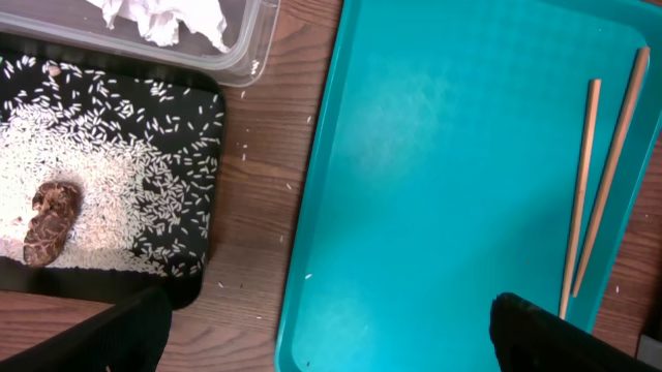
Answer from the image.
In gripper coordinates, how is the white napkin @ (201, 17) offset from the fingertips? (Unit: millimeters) Go 94 millimeters to the left, 77 millimeters up and 200 millimeters forward.
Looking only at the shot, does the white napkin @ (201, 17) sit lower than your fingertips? No.
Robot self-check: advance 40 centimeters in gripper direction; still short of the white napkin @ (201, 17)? no
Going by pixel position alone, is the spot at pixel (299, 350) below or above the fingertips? In the image, the spot at pixel (299, 350) is below the fingertips.
